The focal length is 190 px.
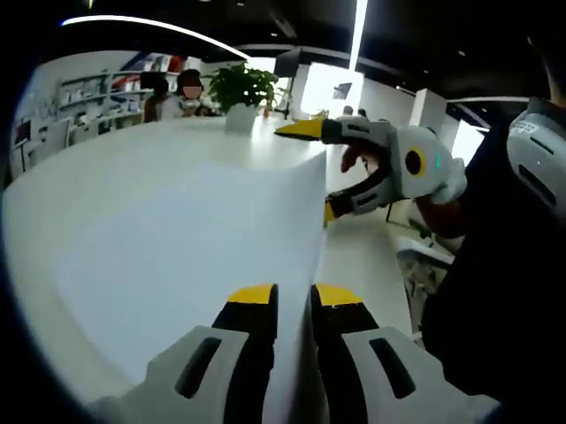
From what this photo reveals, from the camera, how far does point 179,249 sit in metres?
0.14

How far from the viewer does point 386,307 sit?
0.14 meters

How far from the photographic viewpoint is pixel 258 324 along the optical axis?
0.07 metres

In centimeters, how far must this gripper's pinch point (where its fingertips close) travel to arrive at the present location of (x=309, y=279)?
3.1

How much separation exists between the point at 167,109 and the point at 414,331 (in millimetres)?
1926

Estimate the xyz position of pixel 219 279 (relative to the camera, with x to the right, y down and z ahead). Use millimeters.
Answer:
(-55, 56, 128)

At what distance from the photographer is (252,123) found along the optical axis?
780 mm

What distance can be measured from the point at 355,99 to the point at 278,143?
528.7 cm

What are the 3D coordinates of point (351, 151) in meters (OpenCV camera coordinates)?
(0.076, -0.070, 0.224)

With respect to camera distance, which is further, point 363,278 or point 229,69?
point 229,69

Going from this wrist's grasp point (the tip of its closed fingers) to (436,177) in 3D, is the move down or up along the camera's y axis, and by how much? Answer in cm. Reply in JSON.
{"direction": "up", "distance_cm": 7.7}

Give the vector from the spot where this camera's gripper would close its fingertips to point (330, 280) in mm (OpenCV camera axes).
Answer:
(39, 19, 40)

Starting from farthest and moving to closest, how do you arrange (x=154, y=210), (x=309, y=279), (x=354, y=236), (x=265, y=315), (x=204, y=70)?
1. (x=204, y=70)
2. (x=354, y=236)
3. (x=154, y=210)
4. (x=309, y=279)
5. (x=265, y=315)

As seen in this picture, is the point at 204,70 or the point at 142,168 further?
the point at 204,70

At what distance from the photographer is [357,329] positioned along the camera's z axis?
0.199 feet

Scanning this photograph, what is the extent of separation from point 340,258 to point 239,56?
647.3cm

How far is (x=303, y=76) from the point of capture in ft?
15.54

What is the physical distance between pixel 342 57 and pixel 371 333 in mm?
5631

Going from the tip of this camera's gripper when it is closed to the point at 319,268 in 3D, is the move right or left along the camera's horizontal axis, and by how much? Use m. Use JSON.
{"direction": "right", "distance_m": 0.030}

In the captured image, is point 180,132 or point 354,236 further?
point 180,132

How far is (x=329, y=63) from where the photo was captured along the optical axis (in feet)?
14.04

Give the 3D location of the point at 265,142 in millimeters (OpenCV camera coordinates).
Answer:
(-94, -229, 640)

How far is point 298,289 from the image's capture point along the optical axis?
0.14 m

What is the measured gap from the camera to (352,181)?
0.44 meters

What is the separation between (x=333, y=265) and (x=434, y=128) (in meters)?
5.51

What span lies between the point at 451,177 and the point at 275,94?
886 mm

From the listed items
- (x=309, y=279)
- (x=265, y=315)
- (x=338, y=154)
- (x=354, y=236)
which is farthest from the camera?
(x=338, y=154)
